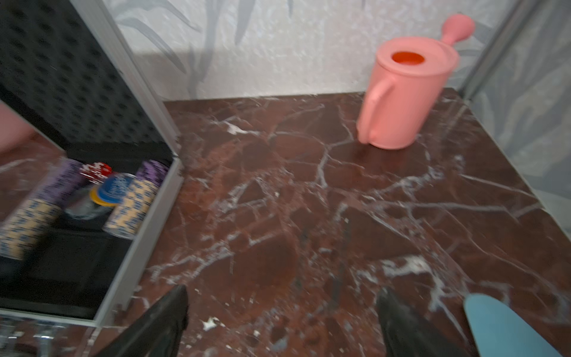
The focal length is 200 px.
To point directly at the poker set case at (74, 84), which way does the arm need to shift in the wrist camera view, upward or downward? up
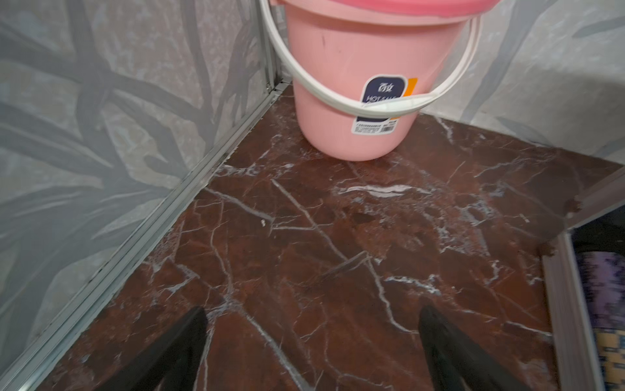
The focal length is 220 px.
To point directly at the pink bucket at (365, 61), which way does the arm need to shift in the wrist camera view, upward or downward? up
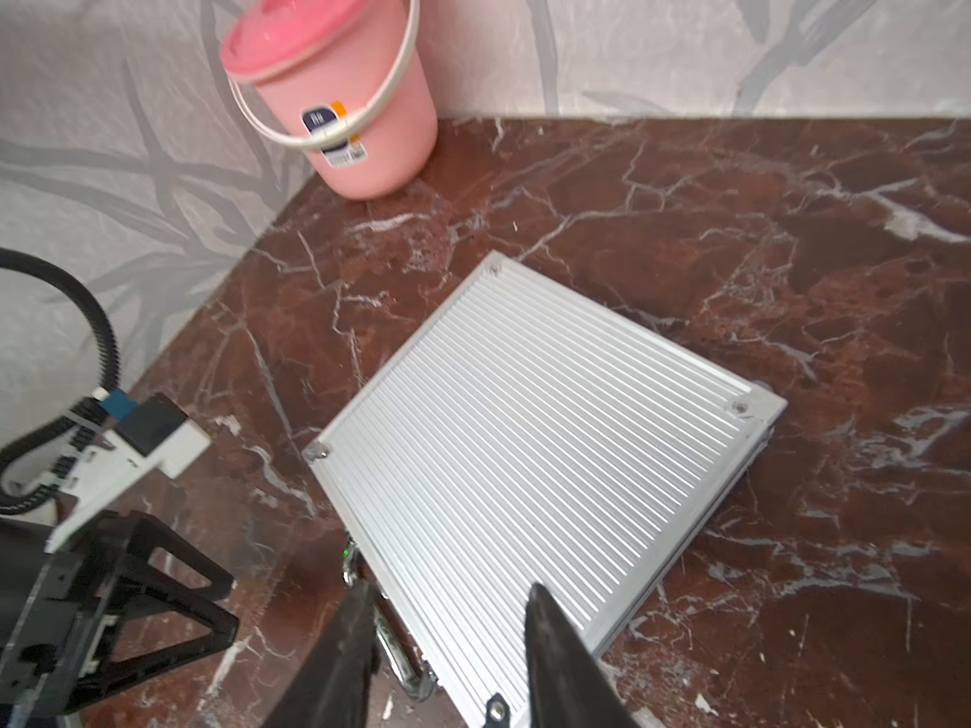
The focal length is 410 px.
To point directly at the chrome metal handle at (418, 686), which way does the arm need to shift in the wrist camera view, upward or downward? down
